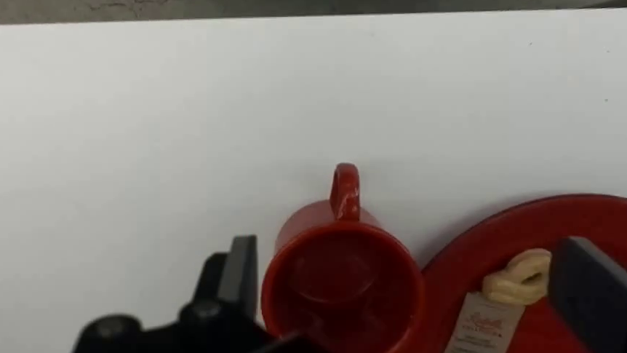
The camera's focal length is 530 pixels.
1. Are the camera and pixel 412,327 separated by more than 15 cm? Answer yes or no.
Yes.
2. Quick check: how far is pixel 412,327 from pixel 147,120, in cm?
21.3 cm.
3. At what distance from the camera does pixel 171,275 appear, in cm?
37.3 cm.
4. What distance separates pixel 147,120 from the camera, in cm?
35.4 cm.
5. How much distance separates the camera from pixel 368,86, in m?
0.354 m.
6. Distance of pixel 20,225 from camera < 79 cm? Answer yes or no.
Yes.
